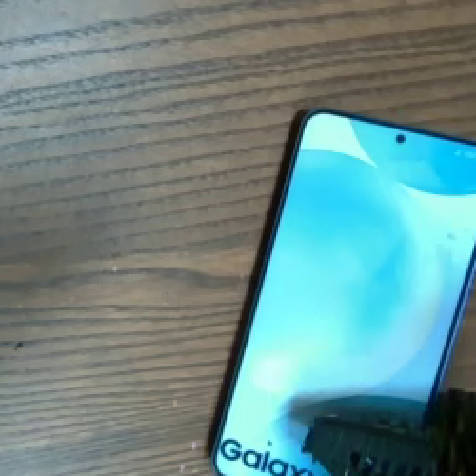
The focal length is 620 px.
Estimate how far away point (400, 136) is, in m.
0.247
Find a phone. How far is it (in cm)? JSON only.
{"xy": [389, 187], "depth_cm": 24.7}
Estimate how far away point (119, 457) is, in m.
0.249
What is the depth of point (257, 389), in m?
0.254
